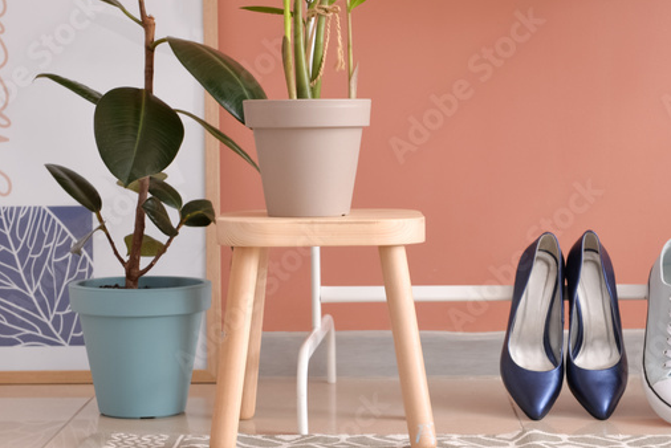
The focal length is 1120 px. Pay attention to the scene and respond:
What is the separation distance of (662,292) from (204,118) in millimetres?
956

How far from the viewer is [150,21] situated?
189cm

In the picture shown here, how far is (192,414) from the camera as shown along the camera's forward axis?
1.98m

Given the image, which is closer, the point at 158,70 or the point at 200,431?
the point at 200,431

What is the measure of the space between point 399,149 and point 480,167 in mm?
168

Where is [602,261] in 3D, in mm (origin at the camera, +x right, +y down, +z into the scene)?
(478, 67, 1986)

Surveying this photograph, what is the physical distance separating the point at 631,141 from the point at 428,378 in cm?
63

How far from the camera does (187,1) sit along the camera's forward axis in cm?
226

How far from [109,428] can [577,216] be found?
1.02 m

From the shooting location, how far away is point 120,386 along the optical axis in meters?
1.92

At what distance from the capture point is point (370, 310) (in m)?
2.29

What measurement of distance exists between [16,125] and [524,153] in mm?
1021

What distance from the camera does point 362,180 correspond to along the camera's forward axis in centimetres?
227

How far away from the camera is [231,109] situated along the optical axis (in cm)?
179

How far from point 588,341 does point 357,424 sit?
0.45m

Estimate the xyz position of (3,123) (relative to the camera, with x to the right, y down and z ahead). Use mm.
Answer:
(-664, -199, 2281)

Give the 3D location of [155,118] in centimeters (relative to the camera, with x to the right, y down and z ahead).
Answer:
(-28, -16, 178)

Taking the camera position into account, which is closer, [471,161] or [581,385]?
[581,385]

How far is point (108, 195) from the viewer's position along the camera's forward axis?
2.27 metres

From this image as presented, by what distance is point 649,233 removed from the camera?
7.39 feet

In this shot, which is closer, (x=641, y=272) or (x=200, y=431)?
(x=200, y=431)
